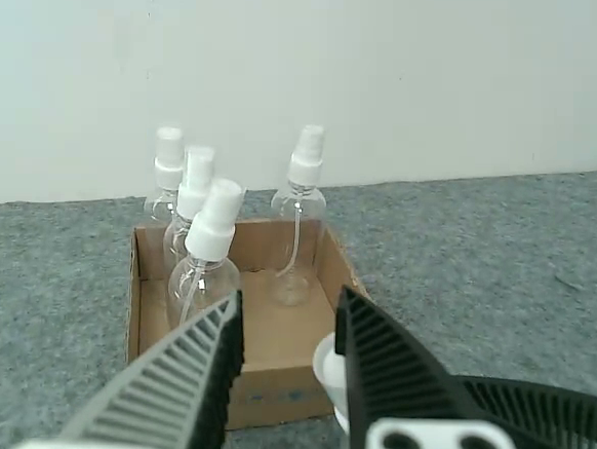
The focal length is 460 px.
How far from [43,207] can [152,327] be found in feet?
0.78

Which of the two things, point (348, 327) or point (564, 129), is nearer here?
point (348, 327)

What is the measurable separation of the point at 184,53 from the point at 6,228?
0.27 m

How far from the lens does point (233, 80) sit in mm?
545

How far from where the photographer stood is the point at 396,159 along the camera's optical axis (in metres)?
0.68

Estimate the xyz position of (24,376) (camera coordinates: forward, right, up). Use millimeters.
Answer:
(363, -217, -120)

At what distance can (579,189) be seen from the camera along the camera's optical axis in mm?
690

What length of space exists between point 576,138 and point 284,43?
19.99 inches

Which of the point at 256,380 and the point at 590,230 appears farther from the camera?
the point at 590,230

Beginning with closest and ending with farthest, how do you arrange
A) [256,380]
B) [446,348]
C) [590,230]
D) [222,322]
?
[222,322] < [256,380] < [446,348] < [590,230]

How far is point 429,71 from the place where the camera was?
1.997ft

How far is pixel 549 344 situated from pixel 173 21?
498 millimetres

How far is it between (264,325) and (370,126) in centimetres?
33.4

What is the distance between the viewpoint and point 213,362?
0.321ft

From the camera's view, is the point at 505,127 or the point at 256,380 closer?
the point at 256,380

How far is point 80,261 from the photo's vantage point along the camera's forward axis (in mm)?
476

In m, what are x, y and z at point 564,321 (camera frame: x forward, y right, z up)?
(0.474, 0.270, -0.098)

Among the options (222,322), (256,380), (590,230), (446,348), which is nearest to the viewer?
(222,322)

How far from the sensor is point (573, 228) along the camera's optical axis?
605 mm

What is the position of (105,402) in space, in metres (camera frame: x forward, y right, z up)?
(0.086, -0.036, -0.033)

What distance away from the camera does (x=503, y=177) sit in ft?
2.31

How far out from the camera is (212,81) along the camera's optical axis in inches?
21.22

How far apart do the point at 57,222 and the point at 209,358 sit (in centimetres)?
49.2
